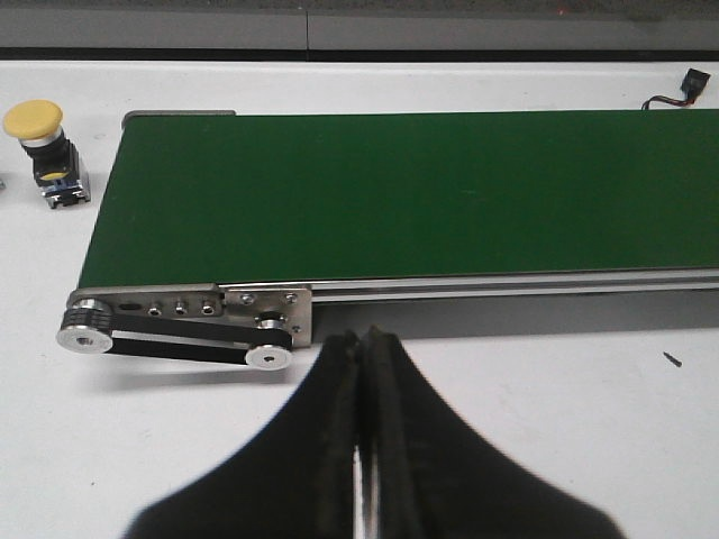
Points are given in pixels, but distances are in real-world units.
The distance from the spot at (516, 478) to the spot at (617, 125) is 0.409 m.
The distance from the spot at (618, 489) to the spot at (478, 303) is 0.140 m.
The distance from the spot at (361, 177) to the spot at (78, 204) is 0.233 m.
